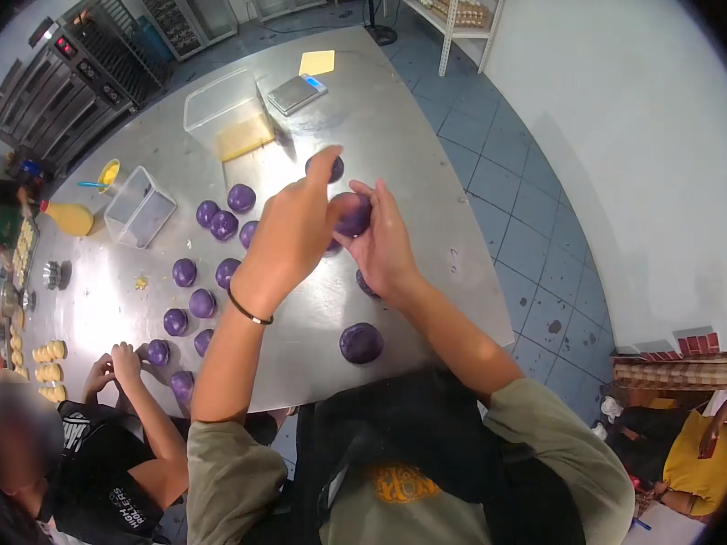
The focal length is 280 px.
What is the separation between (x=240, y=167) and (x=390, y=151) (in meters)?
0.333

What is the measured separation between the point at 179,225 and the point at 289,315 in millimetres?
345

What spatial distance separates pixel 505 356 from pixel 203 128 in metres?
0.831

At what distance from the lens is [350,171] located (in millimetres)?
536

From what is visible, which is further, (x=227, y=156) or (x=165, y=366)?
(x=227, y=156)

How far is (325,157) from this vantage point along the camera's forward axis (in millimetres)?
240

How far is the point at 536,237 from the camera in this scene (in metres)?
1.443

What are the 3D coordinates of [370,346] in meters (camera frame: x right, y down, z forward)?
(0.012, 0.121, 0.446)

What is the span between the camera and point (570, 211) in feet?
4.812

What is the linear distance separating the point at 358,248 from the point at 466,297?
253mm

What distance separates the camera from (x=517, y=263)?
4.613ft

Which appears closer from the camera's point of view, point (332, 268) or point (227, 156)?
point (332, 268)

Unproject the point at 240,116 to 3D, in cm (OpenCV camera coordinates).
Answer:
(-30.3, -39.6, 57.7)

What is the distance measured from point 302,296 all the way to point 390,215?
287 millimetres

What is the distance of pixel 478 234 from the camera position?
490 mm

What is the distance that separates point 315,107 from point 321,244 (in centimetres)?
50.1

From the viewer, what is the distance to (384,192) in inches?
11.30

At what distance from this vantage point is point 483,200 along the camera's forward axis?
1.498m

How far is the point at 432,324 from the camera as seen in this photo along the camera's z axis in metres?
0.288

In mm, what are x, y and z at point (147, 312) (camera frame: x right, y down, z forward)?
(-499, 90, 504)
